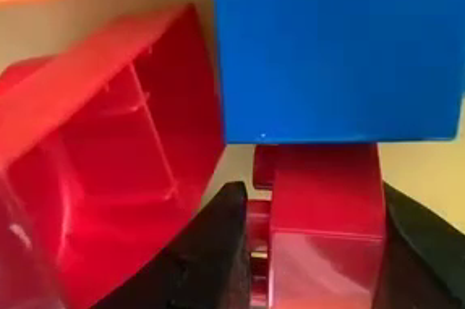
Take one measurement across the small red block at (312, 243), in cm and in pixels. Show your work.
Real size ~ 1.8 cm
Edges: (270, 242), (383, 246)
Apparent size = sqrt((383 - 270)**2 + (246 - 242)**2) = 113 px
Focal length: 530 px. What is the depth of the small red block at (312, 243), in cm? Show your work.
Depth = focal length * real size / apparent size = 530 * 1.8 / 113 = 8.4 cm
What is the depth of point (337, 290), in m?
0.09
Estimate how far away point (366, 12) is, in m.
0.07
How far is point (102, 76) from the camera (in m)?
0.08
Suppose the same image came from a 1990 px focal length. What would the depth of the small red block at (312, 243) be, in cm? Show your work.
Depth = focal length * real size / apparent size = 1990 * 1.8 / 113 = 31.7 cm
